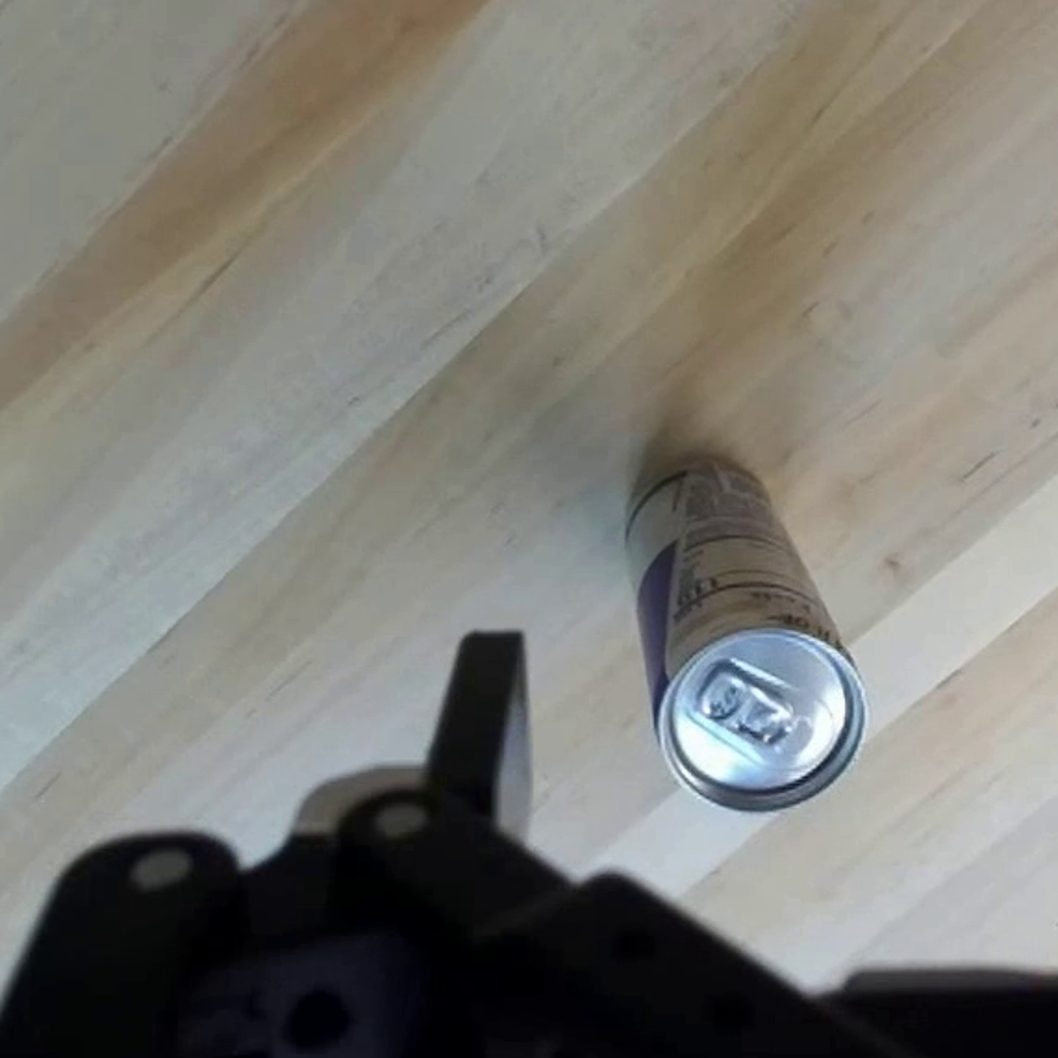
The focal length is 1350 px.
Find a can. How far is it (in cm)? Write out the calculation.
Position in the image: (751, 647)
Edge pixels: (644, 659), (813, 584)
Size in the image = sqrt((813 - 644)**2 + (659 - 584)**2) = 185 px
Real size ~ 4.7 cm
Distance from the camera = focal length * real size / size in the image = 1350 * 4.7 / 185 = 34.3 cm
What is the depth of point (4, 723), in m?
0.463
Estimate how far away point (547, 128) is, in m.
0.408
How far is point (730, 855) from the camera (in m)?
0.502
